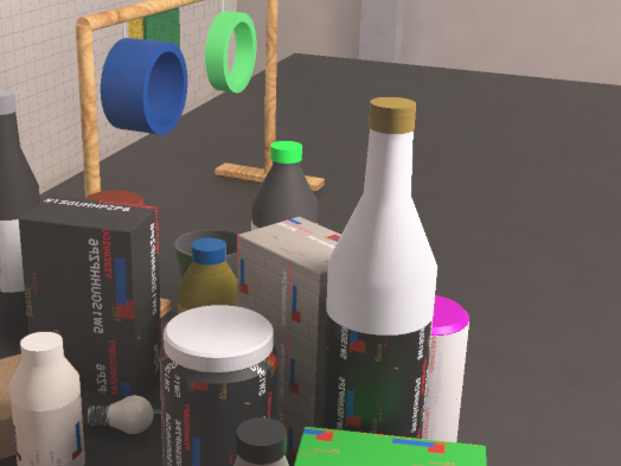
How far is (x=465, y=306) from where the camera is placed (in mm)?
1035

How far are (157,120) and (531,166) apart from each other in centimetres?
70.7

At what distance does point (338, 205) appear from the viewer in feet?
4.302

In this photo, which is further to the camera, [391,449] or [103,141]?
[103,141]

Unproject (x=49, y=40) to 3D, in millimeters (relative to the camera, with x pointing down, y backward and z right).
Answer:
(-309, -1550, -420)

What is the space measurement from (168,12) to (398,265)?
534 millimetres

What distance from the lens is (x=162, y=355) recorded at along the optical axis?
2.237 ft

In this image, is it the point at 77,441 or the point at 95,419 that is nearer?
the point at 77,441

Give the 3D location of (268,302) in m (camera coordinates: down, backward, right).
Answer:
(0.054, -0.743, -0.032)

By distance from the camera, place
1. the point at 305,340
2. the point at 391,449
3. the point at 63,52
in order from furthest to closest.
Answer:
1. the point at 63,52
2. the point at 305,340
3. the point at 391,449

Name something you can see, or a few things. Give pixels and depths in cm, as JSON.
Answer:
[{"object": "box", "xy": [96, 288], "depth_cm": 81.2}, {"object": "bulb", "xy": [123, 415], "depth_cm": 77.8}, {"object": "bottle", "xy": [2, 209], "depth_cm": 91.0}]

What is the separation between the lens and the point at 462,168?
147.9cm

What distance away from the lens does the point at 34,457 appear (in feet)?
2.364

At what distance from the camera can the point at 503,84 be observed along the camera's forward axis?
6.619 ft

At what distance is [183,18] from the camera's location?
200.5 cm

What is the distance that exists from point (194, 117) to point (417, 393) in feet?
3.616

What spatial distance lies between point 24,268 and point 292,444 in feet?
0.896

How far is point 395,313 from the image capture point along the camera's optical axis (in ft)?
2.116
